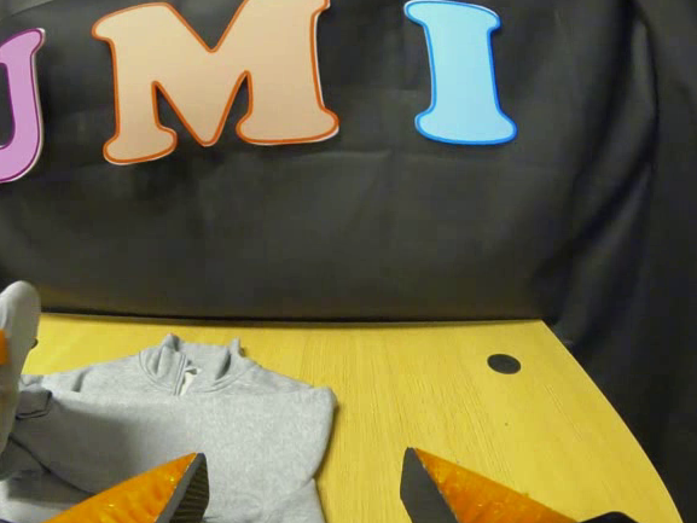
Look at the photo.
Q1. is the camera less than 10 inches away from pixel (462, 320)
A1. No.

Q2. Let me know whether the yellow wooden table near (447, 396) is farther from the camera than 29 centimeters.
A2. Yes.

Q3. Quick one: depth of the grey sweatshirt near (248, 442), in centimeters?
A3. 36.2 centimeters.

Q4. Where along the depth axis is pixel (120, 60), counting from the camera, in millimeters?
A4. 443 millimeters.

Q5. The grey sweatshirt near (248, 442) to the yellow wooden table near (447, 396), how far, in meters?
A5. 0.269 meters.

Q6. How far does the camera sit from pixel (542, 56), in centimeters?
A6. 55.1 centimeters.

